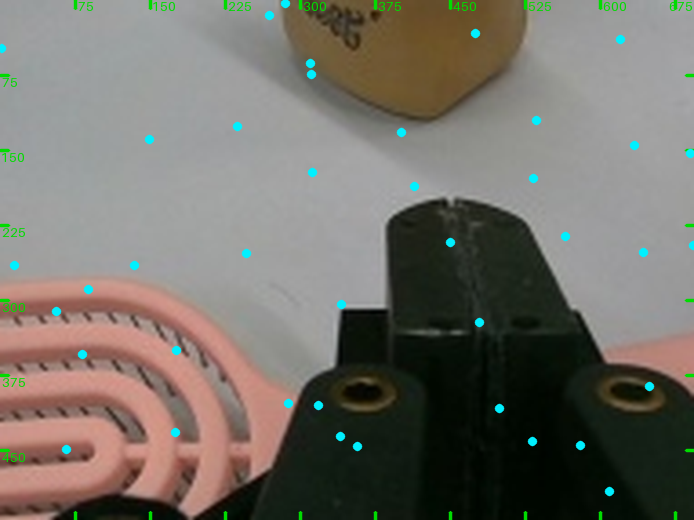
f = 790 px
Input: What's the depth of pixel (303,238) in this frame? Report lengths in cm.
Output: 22.5 centimeters
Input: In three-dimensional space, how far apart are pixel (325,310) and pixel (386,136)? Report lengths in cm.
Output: 7.1 centimeters
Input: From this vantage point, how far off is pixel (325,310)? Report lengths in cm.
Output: 20.8 centimeters
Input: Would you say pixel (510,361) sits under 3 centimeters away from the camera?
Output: nope
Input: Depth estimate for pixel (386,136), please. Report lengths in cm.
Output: 25.2 centimeters
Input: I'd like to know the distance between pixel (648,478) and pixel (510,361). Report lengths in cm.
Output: 1.9 centimeters
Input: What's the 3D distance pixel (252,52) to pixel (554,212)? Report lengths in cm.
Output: 12.7 centimeters
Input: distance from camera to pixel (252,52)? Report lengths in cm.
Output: 28.5 centimeters
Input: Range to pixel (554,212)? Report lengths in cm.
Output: 22.6 centimeters
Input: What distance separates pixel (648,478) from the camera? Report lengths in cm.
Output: 5.9 centimeters
